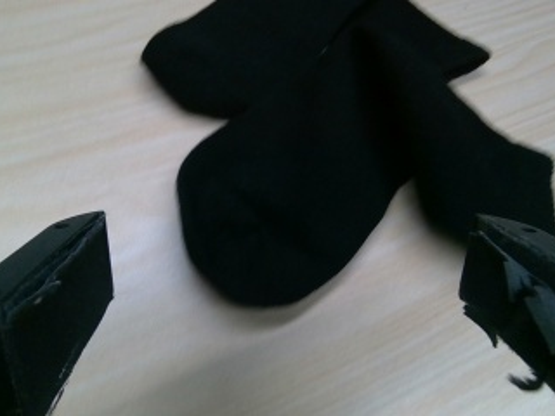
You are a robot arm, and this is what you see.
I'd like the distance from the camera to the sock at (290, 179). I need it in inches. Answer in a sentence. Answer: From where the picture was taken, the sock at (290, 179) is about 6.7in away.
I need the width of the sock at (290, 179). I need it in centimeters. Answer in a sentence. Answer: The real width of the sock at (290, 179) is roughly 8.5cm.
